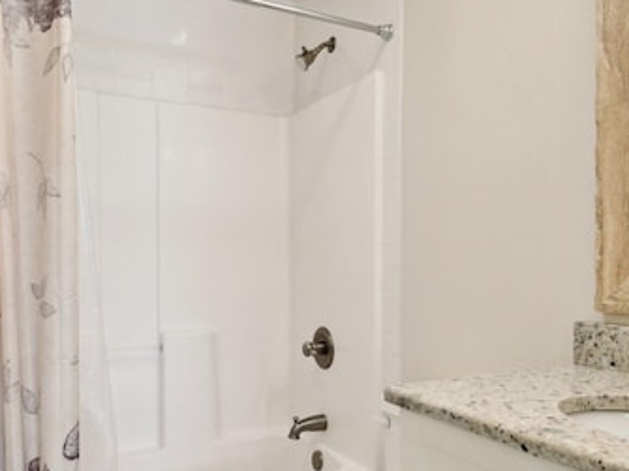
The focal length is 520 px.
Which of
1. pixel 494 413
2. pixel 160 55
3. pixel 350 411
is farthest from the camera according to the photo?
pixel 160 55

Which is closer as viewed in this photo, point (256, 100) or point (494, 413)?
point (494, 413)

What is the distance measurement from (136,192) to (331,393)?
3.73ft

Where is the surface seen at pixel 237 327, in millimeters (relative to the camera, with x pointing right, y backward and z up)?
(-348, -2323, -425)

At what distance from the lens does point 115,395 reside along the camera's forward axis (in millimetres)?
2050

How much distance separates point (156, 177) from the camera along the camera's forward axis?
86.4 inches

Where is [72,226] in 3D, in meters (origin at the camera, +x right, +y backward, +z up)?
(-0.61, -1.32, 0.02)

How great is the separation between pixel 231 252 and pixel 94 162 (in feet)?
2.19

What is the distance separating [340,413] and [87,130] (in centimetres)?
147

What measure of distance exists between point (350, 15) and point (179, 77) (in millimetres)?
751

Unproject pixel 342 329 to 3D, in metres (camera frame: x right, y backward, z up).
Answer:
(0.11, -1.97, -0.37)

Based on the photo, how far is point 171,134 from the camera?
2228mm

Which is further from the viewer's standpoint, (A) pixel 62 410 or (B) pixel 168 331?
(B) pixel 168 331

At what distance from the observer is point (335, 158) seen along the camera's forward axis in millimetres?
2074

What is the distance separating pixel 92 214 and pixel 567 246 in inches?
67.0

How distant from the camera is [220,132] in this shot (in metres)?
2.33

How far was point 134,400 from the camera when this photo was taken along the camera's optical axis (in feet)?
6.82

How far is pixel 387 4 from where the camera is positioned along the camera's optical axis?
1.86m

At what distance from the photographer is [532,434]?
0.66 metres

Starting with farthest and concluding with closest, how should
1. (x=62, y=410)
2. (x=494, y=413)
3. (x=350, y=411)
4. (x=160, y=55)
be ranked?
1. (x=160, y=55)
2. (x=350, y=411)
3. (x=62, y=410)
4. (x=494, y=413)

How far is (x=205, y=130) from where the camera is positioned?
90.7 inches

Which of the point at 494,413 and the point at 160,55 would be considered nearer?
the point at 494,413

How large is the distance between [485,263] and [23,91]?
1287 mm
